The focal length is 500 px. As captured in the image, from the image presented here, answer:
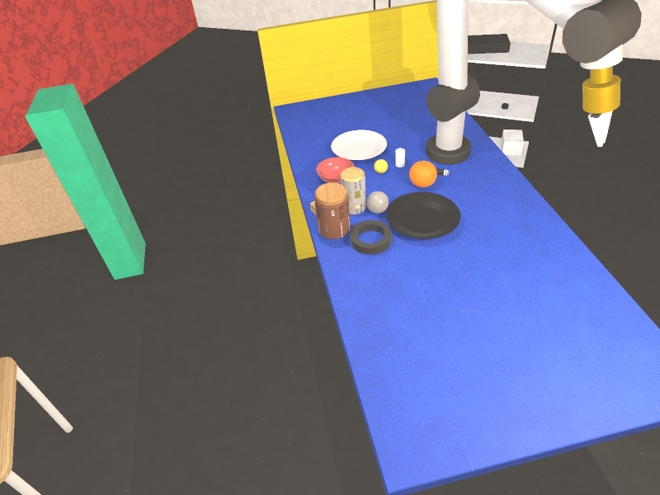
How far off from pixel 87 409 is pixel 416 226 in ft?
4.98

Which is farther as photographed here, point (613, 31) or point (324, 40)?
point (324, 40)

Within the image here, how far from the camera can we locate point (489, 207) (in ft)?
4.60

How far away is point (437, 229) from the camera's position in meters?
1.35

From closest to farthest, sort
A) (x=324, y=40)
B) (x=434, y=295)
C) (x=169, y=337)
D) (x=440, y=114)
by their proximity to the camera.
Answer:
(x=434, y=295)
(x=440, y=114)
(x=324, y=40)
(x=169, y=337)

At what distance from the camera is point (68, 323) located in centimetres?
232.1

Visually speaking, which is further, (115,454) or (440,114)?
(115,454)

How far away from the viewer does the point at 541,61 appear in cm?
253.6

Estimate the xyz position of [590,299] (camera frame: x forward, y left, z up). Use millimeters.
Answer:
(1141, -591, -119)

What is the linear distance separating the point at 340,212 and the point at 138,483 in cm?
124.2

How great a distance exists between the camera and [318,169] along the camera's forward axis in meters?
1.55

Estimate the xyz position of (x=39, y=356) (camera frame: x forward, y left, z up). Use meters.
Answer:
(2.195, 1.271, -0.478)

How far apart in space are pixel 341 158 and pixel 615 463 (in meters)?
1.36

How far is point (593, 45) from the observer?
1022 millimetres

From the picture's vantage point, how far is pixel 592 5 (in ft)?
3.35

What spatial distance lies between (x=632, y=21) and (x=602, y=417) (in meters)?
0.78

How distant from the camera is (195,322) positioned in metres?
2.26
